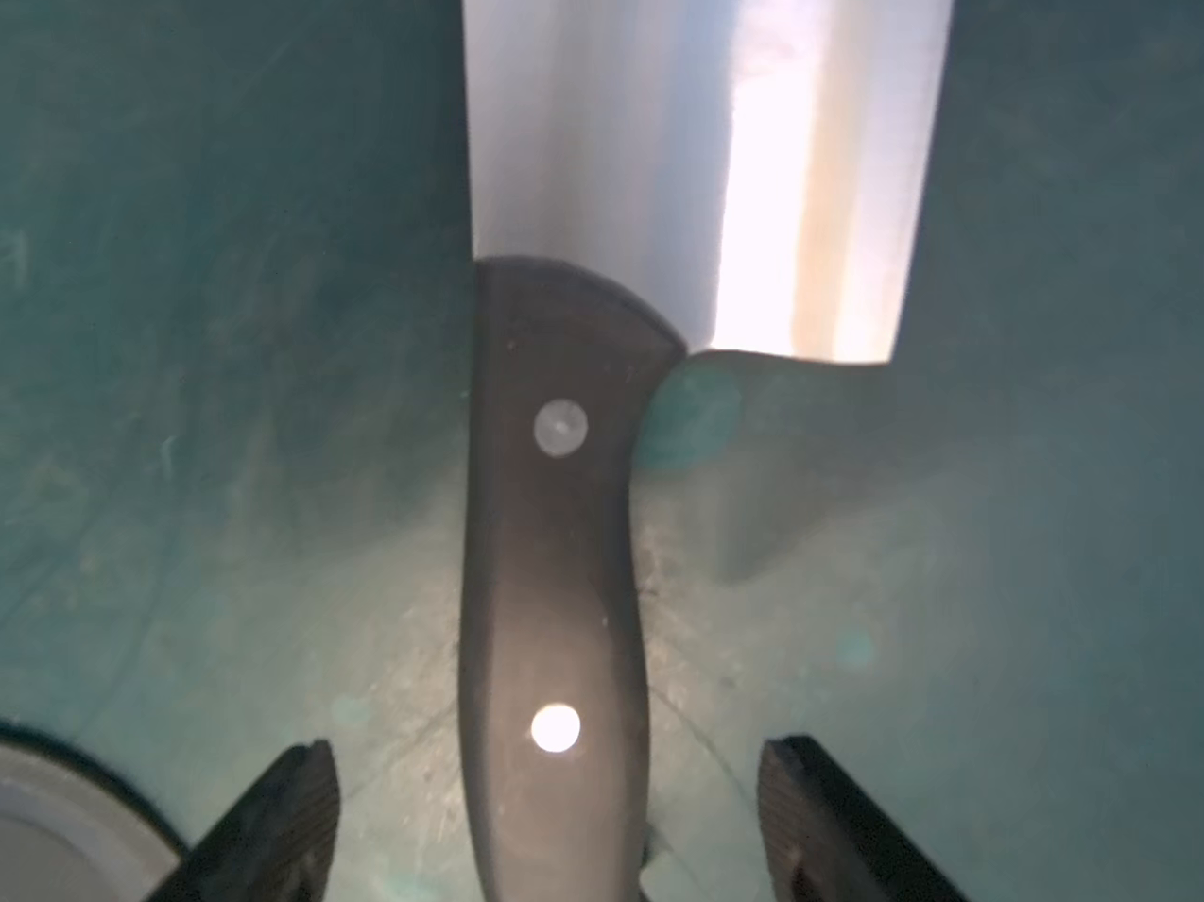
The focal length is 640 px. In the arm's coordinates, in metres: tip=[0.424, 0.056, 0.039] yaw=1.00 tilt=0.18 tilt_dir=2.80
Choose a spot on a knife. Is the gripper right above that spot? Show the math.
Knife: at (560, 502)
Where the gripper would land: (561, 800)
Gap right in the picture ≈ -0.001 m
Gap up in the picture ≈ 0.044 m
Picture right, in the arm's axes = (cos(yaw), sin(yaw)) = (cos(1.00), sin(1.00)) = (0.540, 0.841)
Picture up, in the arm's axes = (-sin(yaw), cos(yaw)) = (-0.841, 0.540)
Move = gap right × picture right + gap up × picture up = -0.001 × (0.540, 0.841) + 0.044 × (-0.841, 0.540) = (-0.038, 0.023) m
Target = tip + move = (0.424, 0.056) + (-0.038, 0.023) = (0.386, 0.079) m
Distance to move = √((-0.038)² + 0.023²) = 0.044 m
Lined up (within 0.02 m)? 0.044 ≥ 0.02, so no
